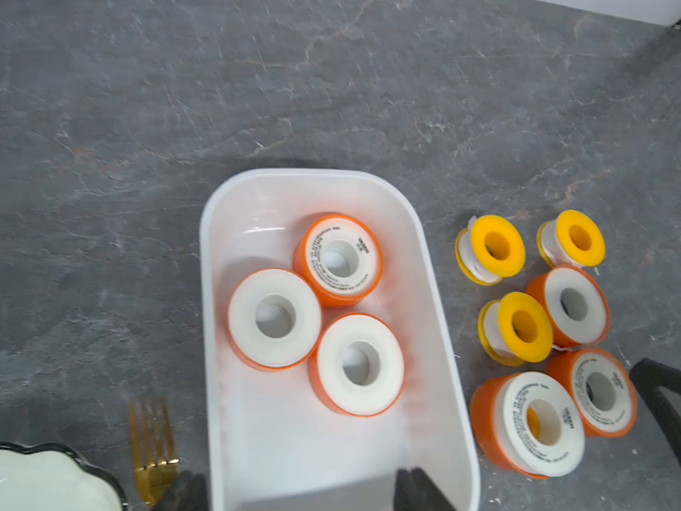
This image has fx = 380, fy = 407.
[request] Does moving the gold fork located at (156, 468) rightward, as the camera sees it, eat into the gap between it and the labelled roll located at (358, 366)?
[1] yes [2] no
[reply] 1
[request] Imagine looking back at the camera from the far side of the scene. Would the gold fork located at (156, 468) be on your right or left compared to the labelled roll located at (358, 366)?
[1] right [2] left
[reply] 1
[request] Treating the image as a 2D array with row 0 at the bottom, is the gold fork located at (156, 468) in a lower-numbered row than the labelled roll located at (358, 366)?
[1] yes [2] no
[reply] 1
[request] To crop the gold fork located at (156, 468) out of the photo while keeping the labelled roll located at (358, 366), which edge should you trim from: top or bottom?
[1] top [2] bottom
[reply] 2
